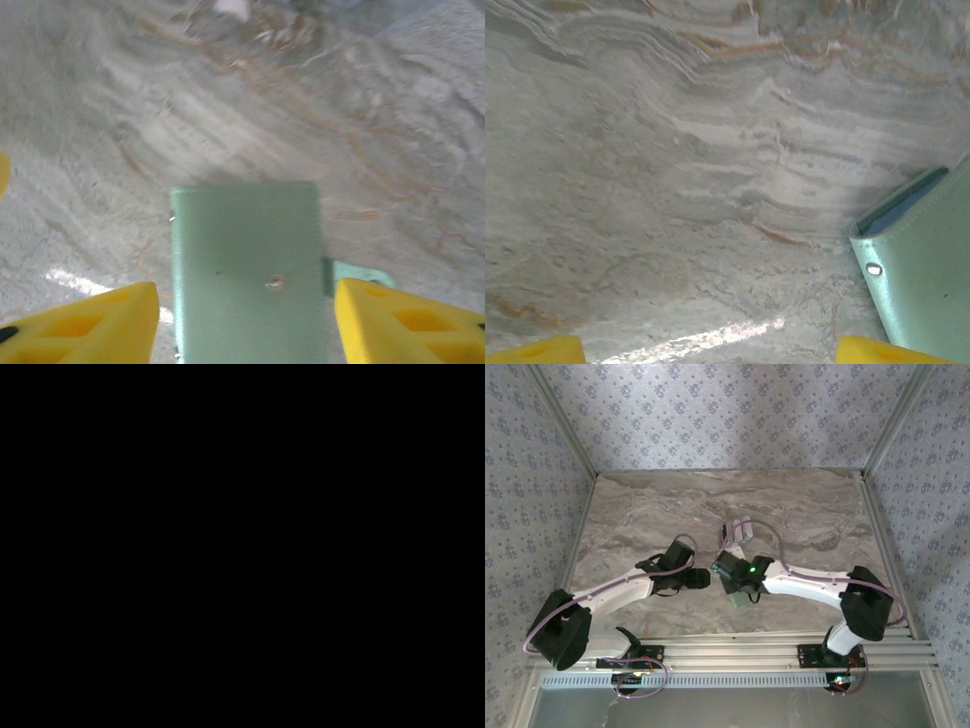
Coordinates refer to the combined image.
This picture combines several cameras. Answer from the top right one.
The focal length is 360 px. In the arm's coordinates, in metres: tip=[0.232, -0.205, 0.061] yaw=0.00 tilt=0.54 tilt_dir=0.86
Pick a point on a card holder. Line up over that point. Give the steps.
Card holder: pixel (939, 275)
Going straight down, the gripper lands at: (663, 306)
Offset right in the picture ~ 0.120 m
Offset up in the picture ~ 0.007 m
Picture right, in the arm's axes = (cos(yaw), sin(yaw)) = (cos(0.00), sin(0.00)) = (1.000, 0.000)
Picture up, in the arm's axes = (-sin(yaw), cos(yaw)) = (0.000, 1.000)
Move = offset right * picture right + offset up * picture up = 0.120 * (1.000, 0.000) + 0.007 * (0.000, 1.000) = (0.120, 0.007) m
Goal = tip + move = (0.232, -0.205) + (0.120, 0.007) = (0.352, -0.198) m
Distance to move = sqrt(0.120**2 + 0.007**2) = 0.120 m
Lined up before moving (within 0.02 m)? 0.120 >= 0.02, so no
